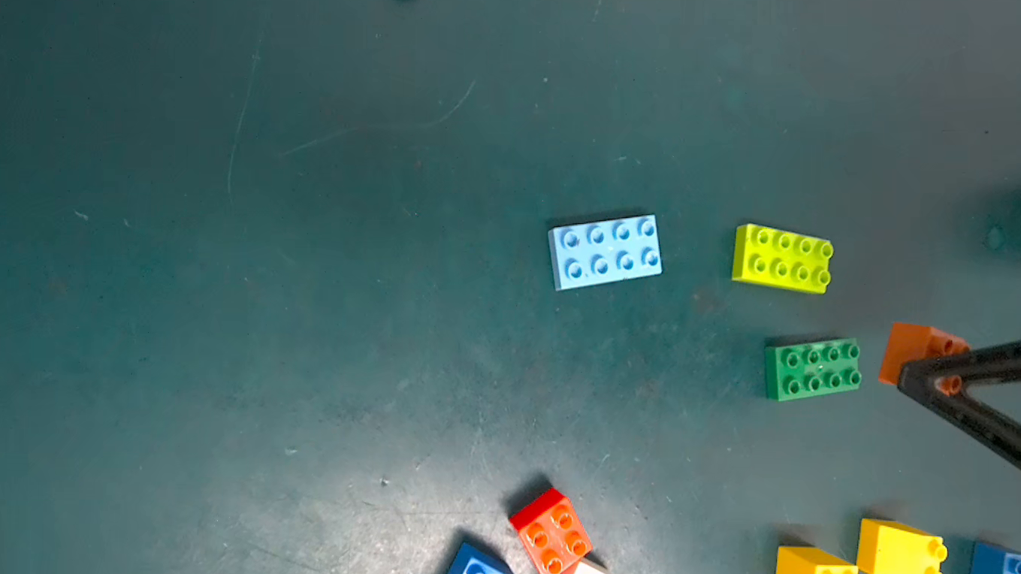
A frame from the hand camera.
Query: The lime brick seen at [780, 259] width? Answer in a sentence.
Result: The lime brick seen at [780, 259] measures 33 mm across.
